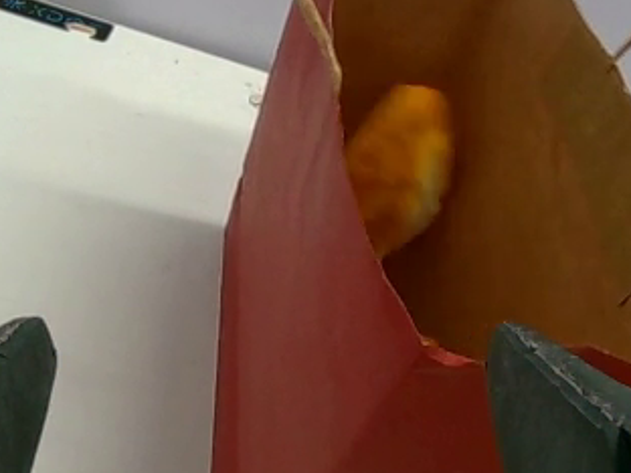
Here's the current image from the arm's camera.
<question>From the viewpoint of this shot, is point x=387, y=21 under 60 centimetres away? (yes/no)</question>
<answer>yes</answer>
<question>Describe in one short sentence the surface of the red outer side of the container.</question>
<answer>It is plain red and mostly smooth, with no printed pattern in view.</answer>
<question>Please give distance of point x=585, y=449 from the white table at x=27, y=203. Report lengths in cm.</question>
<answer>51.5</answer>
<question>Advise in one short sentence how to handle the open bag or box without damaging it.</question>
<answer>Grip its thin wall gently so that it doesn't crumple or tear.</answer>
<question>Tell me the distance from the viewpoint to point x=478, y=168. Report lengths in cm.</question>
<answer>45.0</answer>
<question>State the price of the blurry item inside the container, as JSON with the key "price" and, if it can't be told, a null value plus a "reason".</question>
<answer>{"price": null, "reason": "The photo doesn't show what the item costs."}</answer>
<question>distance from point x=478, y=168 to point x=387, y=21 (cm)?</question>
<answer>10.5</answer>
